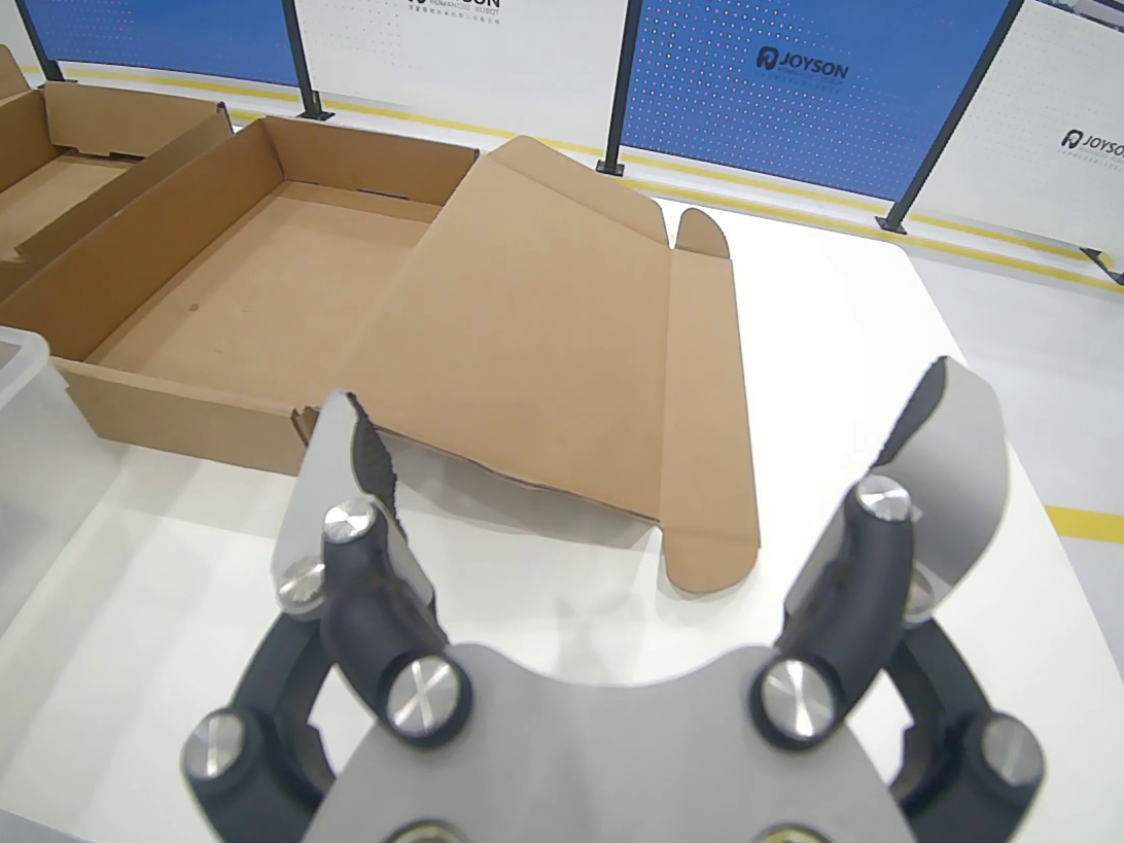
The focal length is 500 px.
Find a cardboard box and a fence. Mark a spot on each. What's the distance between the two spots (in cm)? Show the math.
Cardboard box: at (527, 328), depth ≈ 33.6 cm
Fence: at (967, 82), depth ≈ 201.4 cm
Offset in the image plane ≈ 193.7 cm
Depth offset = 201.4 - 33.6 = 167.8 cm
Distance = √(offset in the image plane² + depth offset²) = √(193.7² + 167.8²) = 256.3 cm
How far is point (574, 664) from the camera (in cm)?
24.5
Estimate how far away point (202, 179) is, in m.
0.393
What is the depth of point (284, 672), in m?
0.071
